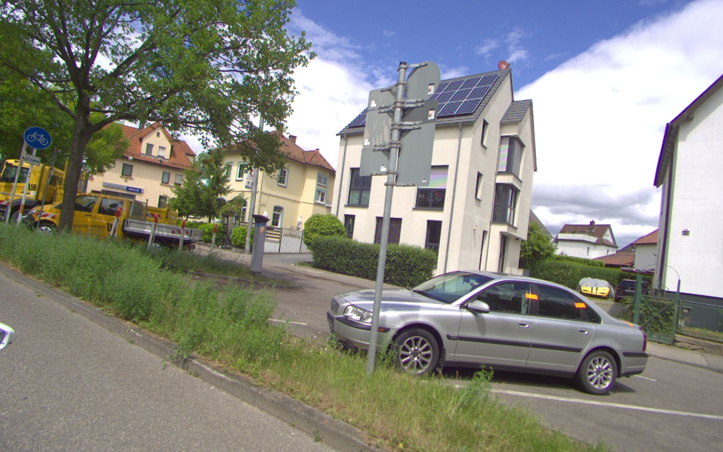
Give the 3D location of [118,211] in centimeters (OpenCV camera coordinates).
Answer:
(-779, -74, 1184)

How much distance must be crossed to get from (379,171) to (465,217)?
15.1 metres

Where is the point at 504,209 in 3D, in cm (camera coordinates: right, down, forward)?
(818, -147, 2143)

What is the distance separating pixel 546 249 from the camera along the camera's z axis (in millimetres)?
27589

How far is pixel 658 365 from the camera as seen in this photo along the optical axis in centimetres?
855

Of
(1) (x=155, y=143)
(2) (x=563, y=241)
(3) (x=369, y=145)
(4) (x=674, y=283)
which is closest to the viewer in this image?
(3) (x=369, y=145)

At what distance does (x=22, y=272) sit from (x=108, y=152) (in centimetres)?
2859

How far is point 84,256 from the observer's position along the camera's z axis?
18.9 ft

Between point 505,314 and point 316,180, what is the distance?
27.6 m

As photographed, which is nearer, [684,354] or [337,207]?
[684,354]

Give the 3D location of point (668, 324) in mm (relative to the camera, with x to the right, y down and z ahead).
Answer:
(9183, 2545, 11174)

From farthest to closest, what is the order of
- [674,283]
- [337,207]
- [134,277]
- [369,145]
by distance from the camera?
1. [337,207]
2. [674,283]
3. [134,277]
4. [369,145]

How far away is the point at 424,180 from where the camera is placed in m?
3.76

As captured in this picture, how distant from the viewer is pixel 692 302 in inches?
511

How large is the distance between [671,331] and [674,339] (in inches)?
9.4

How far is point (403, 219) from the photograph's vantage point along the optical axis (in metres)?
20.2

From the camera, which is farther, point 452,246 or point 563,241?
point 563,241

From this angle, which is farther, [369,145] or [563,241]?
[563,241]

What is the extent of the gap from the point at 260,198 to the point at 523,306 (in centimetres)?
2517

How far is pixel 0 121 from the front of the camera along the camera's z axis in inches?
778

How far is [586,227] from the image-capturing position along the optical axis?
68.7 m

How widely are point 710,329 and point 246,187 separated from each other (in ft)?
84.7

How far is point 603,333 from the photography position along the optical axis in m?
5.14
